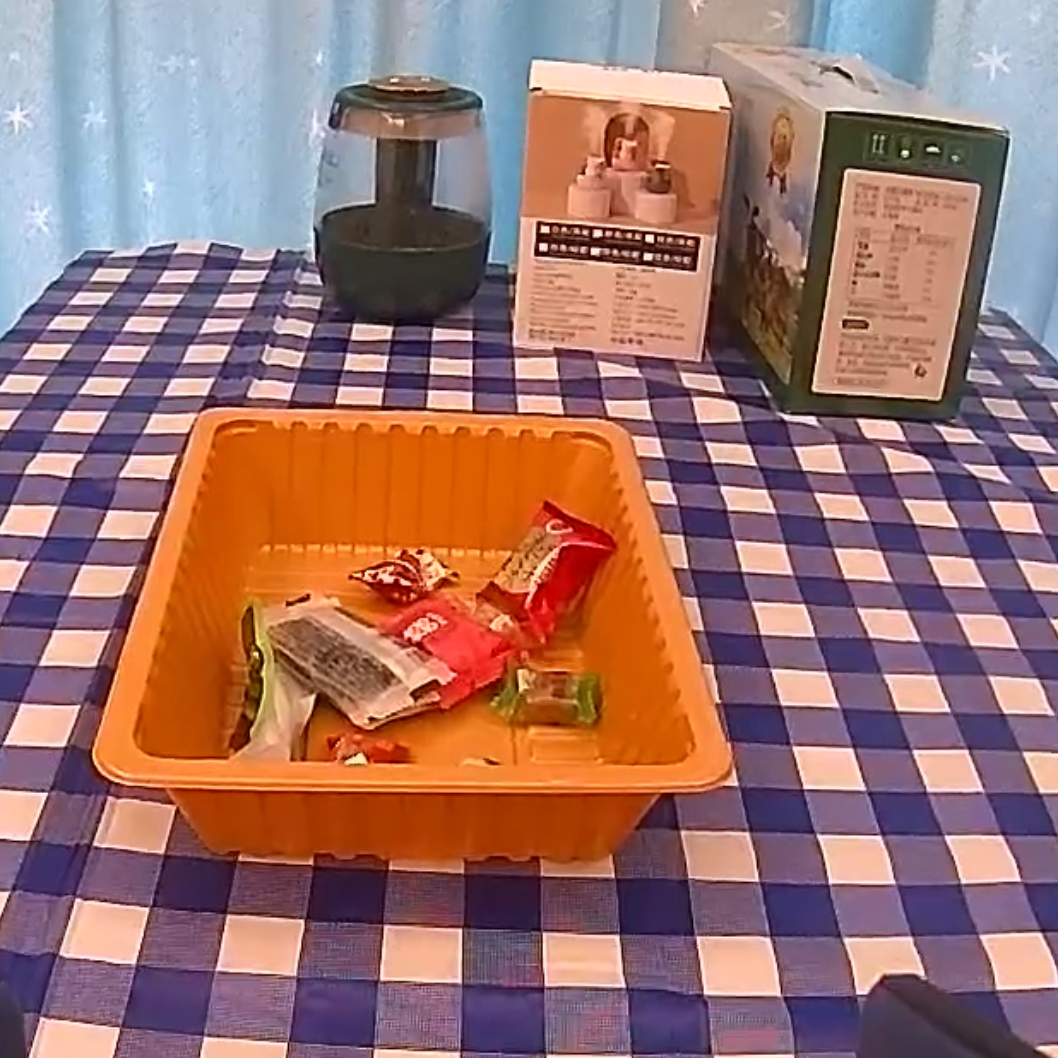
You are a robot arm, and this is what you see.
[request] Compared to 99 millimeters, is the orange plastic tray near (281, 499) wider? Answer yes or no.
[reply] Yes.
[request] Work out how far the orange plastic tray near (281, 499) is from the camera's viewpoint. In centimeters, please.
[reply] About 63.3 centimeters.
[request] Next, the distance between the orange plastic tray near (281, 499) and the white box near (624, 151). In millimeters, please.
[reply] That's roughly 353 millimeters.
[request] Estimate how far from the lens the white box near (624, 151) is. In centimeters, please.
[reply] The white box near (624, 151) sits about 78.0 centimeters away.
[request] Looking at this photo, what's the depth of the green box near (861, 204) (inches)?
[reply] 28.0 inches.
